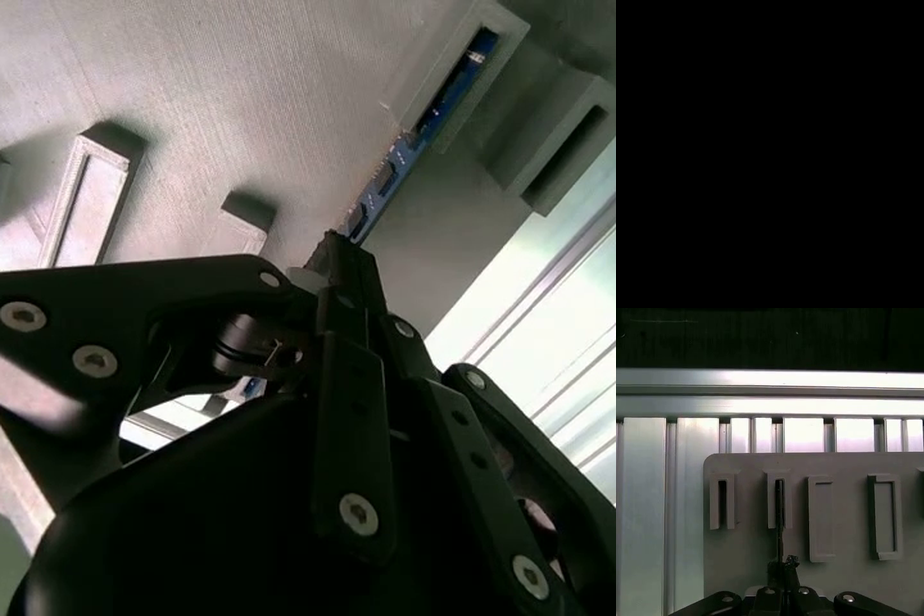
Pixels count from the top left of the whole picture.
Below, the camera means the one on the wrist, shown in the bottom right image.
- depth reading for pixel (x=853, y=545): 0.18 m
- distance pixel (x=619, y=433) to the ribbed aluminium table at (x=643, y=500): 0.05 m
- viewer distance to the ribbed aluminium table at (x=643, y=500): 0.18 m
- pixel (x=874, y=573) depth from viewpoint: 0.18 m
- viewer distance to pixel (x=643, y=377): 0.19 m
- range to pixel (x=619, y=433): 0.19 m
